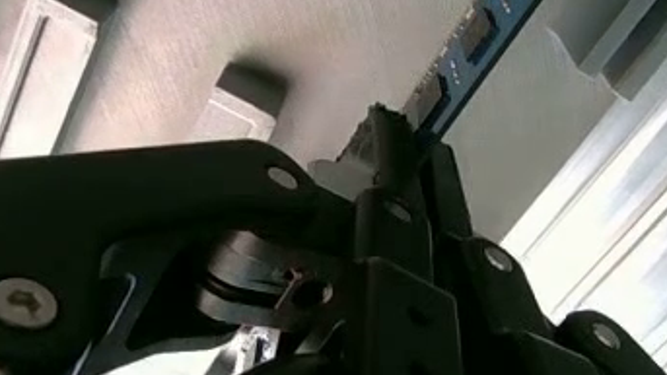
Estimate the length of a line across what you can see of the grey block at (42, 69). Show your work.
Physical span ≈ 1.8 cm
Endpoints: (8, 55), (80, 85)
Apparent span = √((80 − 8)² + (85 − 55)²) = 78 px
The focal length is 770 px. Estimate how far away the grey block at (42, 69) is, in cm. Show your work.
Distance = focal length × physical span / apparent span = 770 × 1.8 / 78 = 17.8 cm
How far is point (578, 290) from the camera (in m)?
0.233
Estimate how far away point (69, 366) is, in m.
0.075
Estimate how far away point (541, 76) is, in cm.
19.2
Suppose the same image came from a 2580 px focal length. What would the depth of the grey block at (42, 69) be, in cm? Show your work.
Distance = focal length × physical span / apparent span = 2580 × 1.8 / 78 = 59.5 cm
